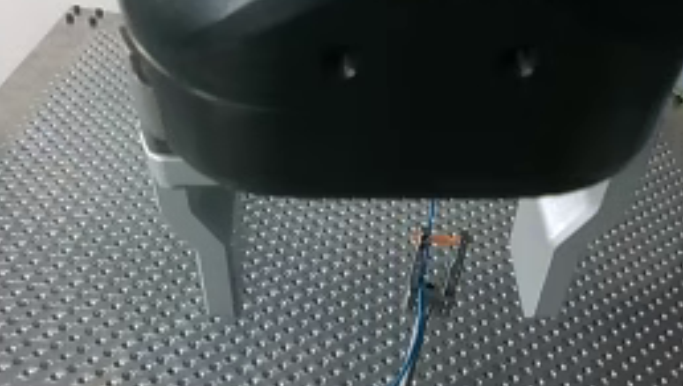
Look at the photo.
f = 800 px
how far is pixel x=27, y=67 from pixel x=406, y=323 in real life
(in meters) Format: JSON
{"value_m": 0.568}
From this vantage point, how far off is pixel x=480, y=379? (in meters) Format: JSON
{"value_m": 0.616}
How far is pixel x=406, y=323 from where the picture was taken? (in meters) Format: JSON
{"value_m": 0.658}
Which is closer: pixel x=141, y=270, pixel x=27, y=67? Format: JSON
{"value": "pixel x=141, y=270"}
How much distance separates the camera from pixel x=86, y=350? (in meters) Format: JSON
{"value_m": 0.592}
